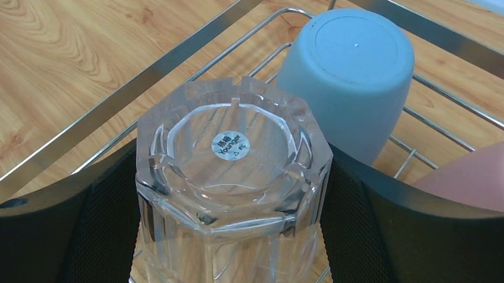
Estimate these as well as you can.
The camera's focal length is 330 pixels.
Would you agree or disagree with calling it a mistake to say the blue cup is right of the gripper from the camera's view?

disagree

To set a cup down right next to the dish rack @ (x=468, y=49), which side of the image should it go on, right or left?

right

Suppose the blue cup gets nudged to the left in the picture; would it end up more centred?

yes

